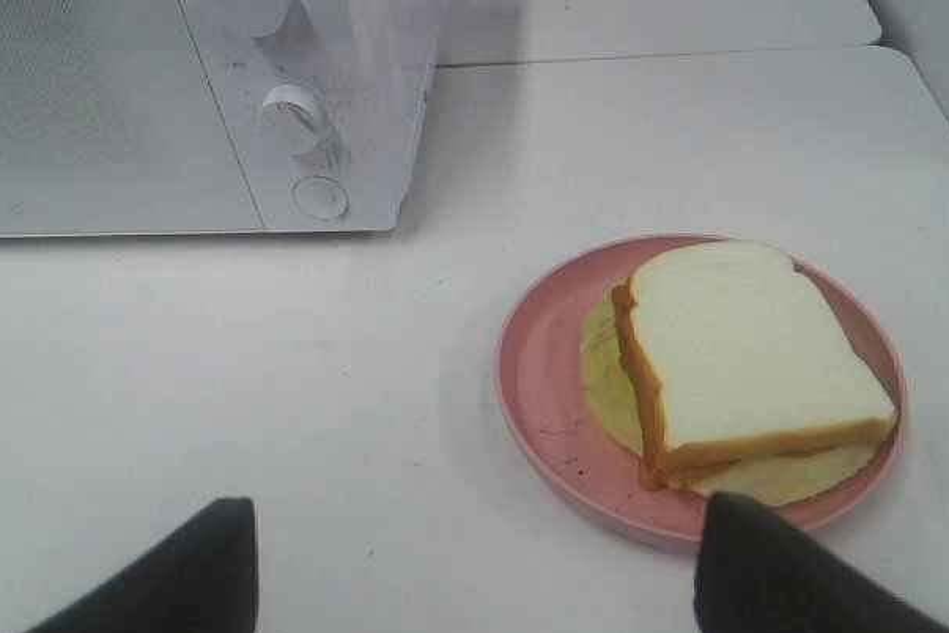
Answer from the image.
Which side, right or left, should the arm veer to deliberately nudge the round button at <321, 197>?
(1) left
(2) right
1
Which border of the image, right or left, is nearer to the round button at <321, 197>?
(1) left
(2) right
1
